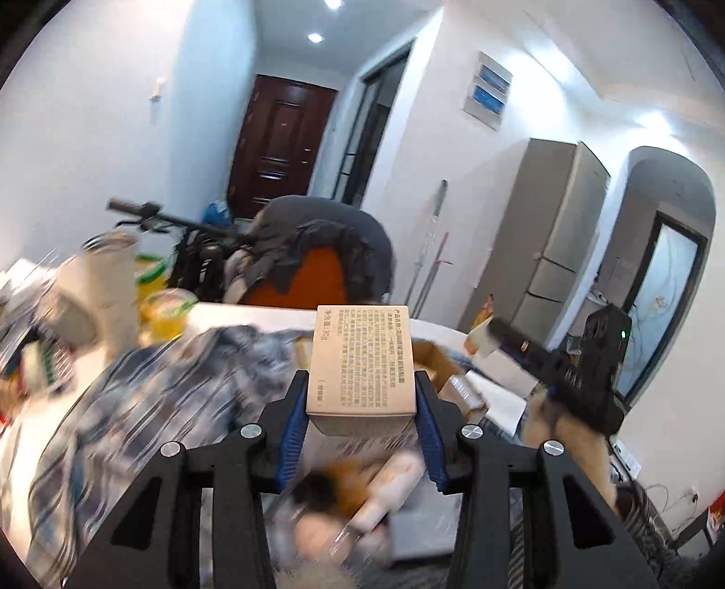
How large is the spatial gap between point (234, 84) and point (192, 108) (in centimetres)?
119.9

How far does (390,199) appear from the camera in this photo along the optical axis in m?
1.572

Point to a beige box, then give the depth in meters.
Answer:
(360,362), 0.113 meters

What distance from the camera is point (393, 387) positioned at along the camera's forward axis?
10.5 cm

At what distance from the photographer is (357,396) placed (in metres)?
0.103

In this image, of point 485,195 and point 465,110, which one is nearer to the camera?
point 465,110

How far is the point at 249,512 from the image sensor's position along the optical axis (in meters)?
0.045

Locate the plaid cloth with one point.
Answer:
(179, 409)

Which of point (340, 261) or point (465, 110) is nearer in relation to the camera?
point (340, 261)

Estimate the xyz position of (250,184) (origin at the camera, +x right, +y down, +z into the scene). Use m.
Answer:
(-1.595, -1.584, 3.611)

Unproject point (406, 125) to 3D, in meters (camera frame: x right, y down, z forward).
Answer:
(0.251, -0.966, 1.387)

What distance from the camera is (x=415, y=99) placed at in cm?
131.7

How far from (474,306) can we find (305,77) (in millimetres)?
3709

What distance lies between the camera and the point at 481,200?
1.726m

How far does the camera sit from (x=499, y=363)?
18.58 inches

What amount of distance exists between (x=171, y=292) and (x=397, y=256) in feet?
4.828

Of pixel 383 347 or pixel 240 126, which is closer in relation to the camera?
pixel 383 347

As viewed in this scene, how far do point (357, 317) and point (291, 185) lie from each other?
4143mm

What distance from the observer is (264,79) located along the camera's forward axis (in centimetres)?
291.1
